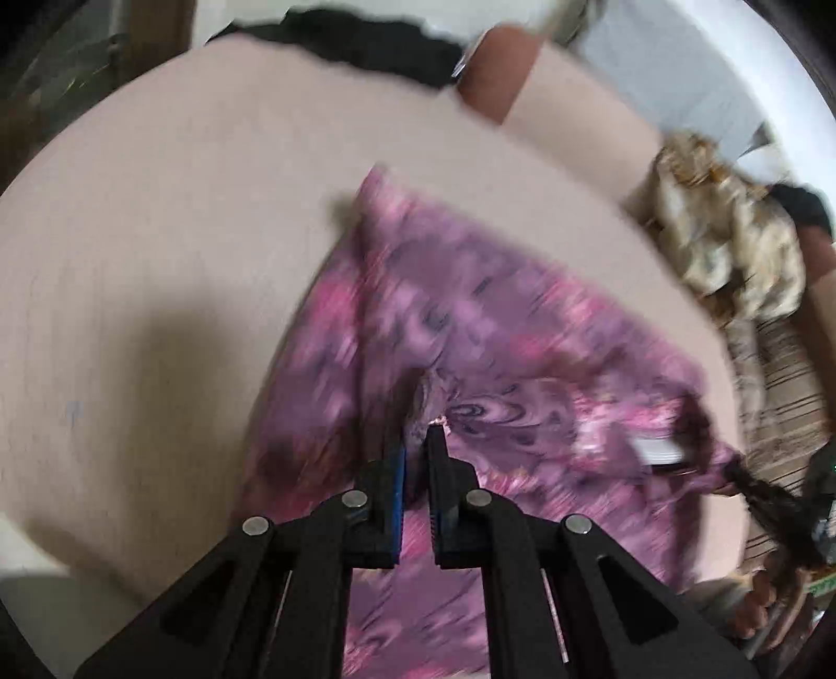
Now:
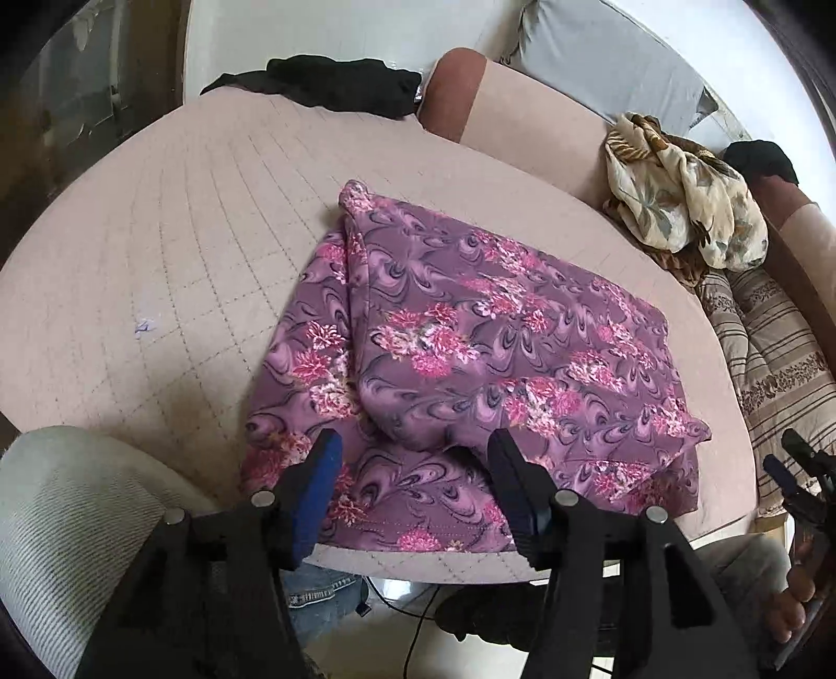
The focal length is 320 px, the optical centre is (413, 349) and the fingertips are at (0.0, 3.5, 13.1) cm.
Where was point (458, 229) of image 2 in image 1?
[516, 257]
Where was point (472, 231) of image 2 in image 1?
[531, 262]
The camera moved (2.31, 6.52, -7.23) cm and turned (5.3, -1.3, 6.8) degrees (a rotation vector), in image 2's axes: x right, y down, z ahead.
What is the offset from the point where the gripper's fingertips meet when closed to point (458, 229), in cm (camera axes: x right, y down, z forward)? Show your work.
Match in image 1: (516, 257)
Lens distortion: small
Without the rotation = (516, 257) rotated by (-5.3, 1.3, -6.8) degrees = (512, 276)
Parallax in x = 512 − 458 = 54 px
Pixels from centre = 512 − 413 = 99 px
Depth = (focal length × move right − pixels from centre × move ahead) ÷ parallax = (320 × 2.31 − 99 × (-7.23)) ÷ 54 = (739.2 − (-715.77)) ÷ 54 = 1454.97 ÷ 54 = 26.9 cm
Right of the camera ≈ 4.0 cm
Down from the camera ≈ -10.8 cm
Offset = (right, down, depth) − fingertips = (4.0, -10.8, 26.9) − (0.0, 3.5, 13.1) = (4.0, -14.3, 13.8) cm
Is that point where the fingertips would close? no
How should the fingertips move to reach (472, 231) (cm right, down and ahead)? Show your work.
Match in image 1: (531, 262)
Lens distortion: small
Without the rotation = (531, 262) rotated by (-5.3, 1.3, -6.8) degrees = (527, 279)
Parallax in x = 527 − 472 = 55 px
Pixels from centre = 527 − 413 = 114 px
Depth = (focal length × move right − pixels from centre × move ahead) ÷ parallax = (320 × 2.31 − 114 × (-7.23)) ÷ 55 = (739.2 − (-824.22)) ÷ 55 = 1563.42 ÷ 55 = 28.4 cm
Right of the camera ≈ 5.5 cm
Down from the camera ≈ -11.1 cm
Offset = (right, down, depth) − fingertips = (5.5, -11.1, 28.4) − (0.0, 3.5, 13.1) = (5.5, -14.6, 15.3) cm
Is that point where the fingertips would close? no
